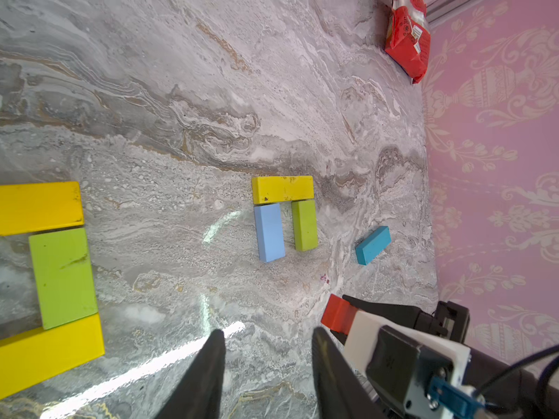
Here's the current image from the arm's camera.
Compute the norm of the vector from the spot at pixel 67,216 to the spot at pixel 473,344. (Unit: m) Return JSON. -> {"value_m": 0.865}
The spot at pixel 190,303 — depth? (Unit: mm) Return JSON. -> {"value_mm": 226}
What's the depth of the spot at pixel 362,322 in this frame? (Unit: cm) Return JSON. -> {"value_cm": 14.9}
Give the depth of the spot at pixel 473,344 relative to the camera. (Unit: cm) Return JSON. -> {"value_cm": 63.4}
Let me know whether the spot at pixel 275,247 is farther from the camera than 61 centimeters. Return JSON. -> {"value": false}
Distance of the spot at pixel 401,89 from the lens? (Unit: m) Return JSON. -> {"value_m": 0.523}
